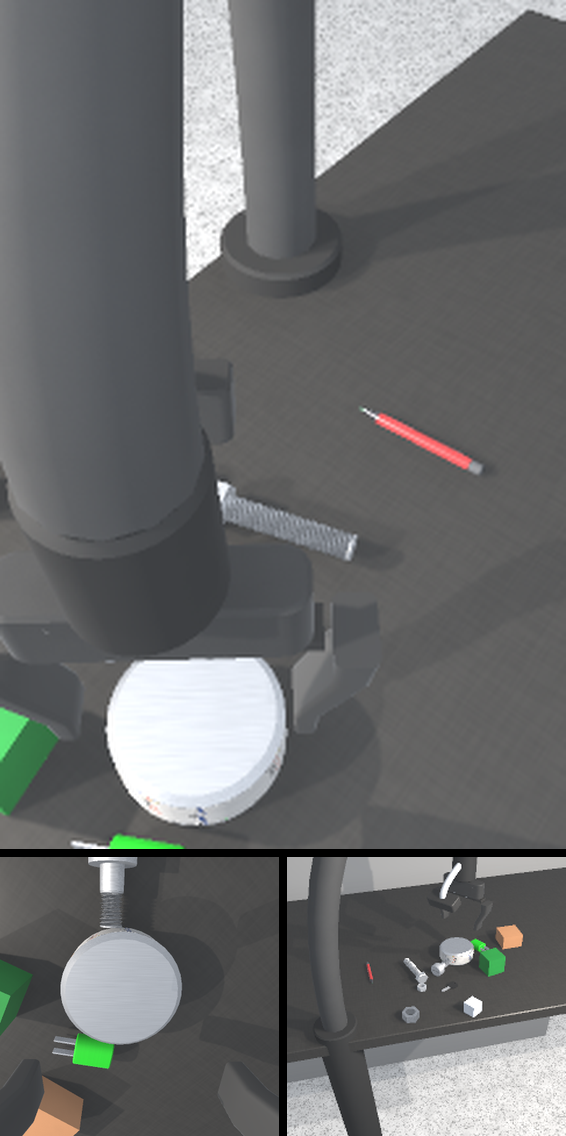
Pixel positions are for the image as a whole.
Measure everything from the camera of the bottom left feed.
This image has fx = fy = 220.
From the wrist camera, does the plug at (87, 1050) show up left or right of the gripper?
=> Left.
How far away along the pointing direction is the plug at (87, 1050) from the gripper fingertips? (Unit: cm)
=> ~6.8 cm.
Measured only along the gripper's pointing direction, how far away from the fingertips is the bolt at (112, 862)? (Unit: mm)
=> ~69 mm.
